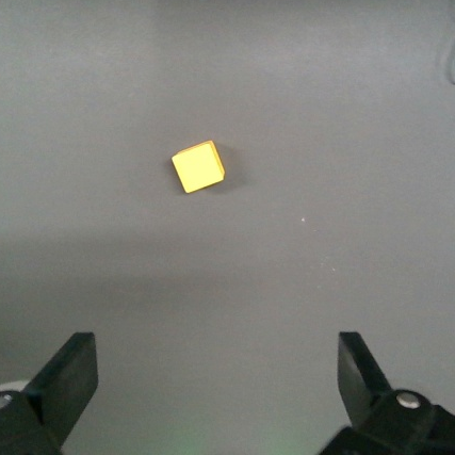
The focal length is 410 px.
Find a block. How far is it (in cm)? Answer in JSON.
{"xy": [198, 166], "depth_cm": 51.5}
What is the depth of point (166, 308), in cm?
60.7
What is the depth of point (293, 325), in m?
0.610
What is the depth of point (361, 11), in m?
0.520
